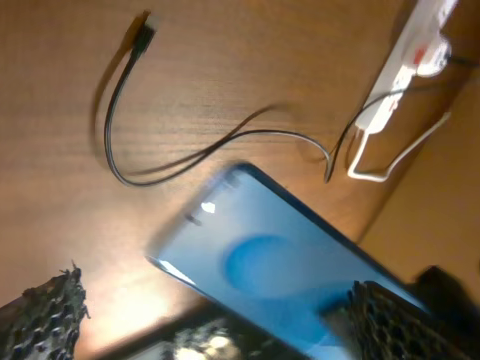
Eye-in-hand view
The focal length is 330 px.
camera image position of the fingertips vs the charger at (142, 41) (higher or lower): lower
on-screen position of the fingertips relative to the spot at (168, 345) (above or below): above
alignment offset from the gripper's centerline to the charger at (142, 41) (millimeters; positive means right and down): [-57, -60]
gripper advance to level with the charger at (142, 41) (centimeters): 18
